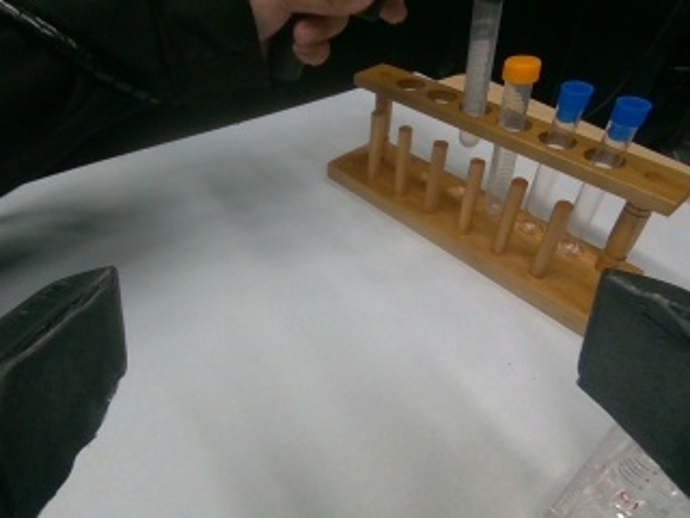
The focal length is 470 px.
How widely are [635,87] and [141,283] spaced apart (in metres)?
1.54

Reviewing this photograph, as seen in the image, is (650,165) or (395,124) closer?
(650,165)

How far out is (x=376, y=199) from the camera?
38.7 centimetres

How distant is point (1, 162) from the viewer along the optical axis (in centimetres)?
24.1

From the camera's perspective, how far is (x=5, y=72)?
22.6 centimetres

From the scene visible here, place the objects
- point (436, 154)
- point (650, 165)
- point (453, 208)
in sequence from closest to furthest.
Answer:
point (650, 165)
point (436, 154)
point (453, 208)

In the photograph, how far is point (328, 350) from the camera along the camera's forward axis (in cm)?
28.6

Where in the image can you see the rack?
(494, 216)

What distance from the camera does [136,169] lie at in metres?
0.43

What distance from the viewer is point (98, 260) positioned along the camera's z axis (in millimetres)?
337

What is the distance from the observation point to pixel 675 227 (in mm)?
382

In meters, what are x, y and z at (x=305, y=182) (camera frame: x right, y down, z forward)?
(-0.037, -0.068, 0.418)

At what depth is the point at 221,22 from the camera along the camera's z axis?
26.0cm

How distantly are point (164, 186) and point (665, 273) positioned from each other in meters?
0.40

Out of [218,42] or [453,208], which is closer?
[218,42]

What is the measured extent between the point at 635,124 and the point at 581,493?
19.6 centimetres

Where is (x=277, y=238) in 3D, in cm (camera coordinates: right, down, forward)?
(-5.3, -1.6, 36.1)

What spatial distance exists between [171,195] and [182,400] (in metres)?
0.21
